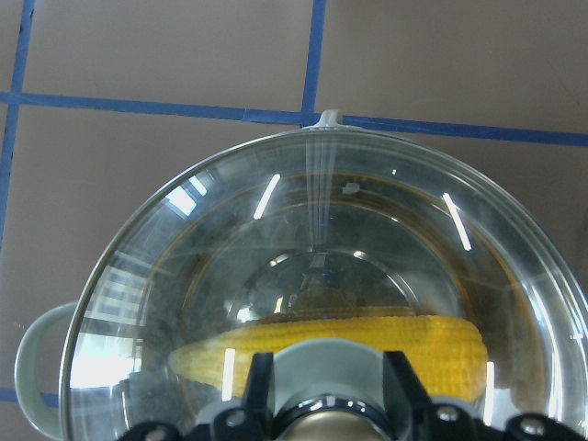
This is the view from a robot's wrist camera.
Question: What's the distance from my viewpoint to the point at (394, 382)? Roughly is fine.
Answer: Somewhere near 136 mm.

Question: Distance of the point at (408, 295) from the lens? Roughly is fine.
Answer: It's about 275 mm away.

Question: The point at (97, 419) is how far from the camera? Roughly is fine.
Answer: About 200 mm from the camera.

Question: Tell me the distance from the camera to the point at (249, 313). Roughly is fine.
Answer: Around 277 mm.

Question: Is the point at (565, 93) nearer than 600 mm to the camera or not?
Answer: yes

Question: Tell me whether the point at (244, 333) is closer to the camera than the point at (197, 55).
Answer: yes

